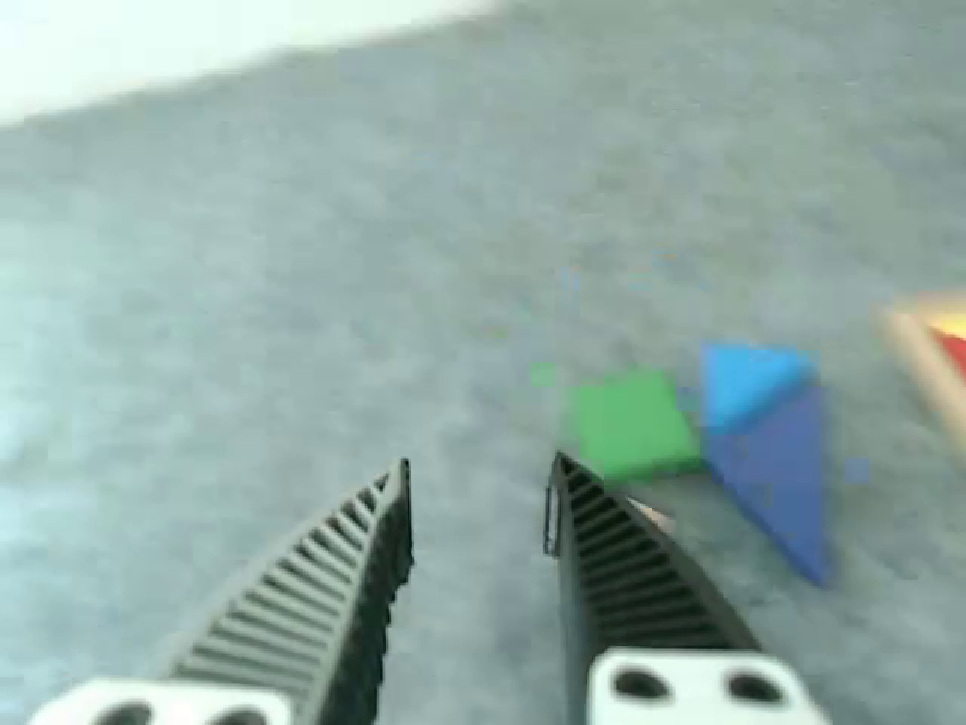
true width of the green square at (634,423)	0.03 m
